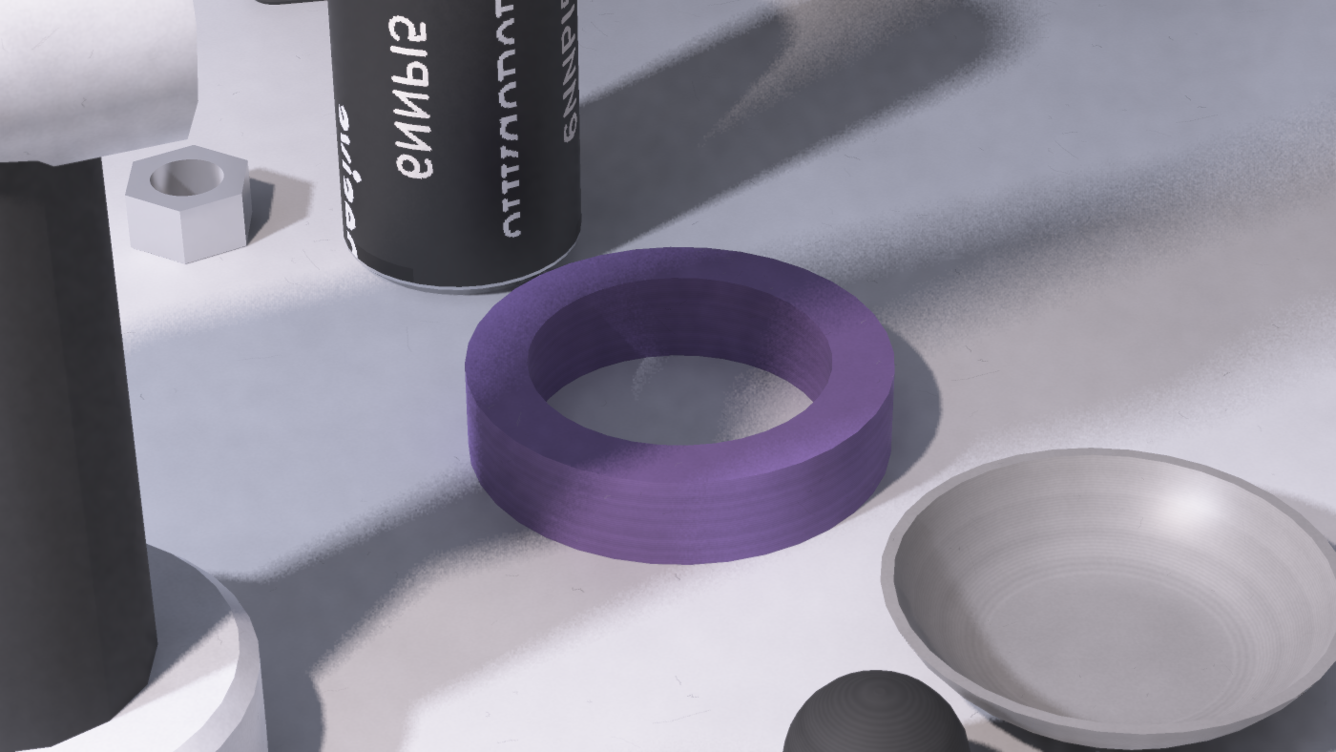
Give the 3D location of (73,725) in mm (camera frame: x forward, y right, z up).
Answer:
(641, -121, -71)

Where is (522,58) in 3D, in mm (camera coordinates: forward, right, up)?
(813, -38, 82)

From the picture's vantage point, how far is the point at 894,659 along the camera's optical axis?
0.719m

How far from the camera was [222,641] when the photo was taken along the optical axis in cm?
66.9

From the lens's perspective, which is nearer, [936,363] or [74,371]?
[74,371]

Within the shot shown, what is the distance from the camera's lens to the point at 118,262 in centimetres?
86.5

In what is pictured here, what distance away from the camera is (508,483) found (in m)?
0.761

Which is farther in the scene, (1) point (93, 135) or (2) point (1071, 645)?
(2) point (1071, 645)

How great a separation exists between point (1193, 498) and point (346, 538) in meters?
0.203

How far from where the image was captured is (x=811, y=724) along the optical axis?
2.125 ft

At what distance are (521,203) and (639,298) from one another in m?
0.047

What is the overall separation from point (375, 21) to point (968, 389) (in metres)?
0.180

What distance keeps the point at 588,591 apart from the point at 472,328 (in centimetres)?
11.9

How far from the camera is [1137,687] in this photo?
0.704 m

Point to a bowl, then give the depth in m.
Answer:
[1114,595], 0.732 m

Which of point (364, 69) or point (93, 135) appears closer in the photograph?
point (93, 135)

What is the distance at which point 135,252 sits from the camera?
34.22 inches

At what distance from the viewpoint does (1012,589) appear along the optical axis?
28.88 inches
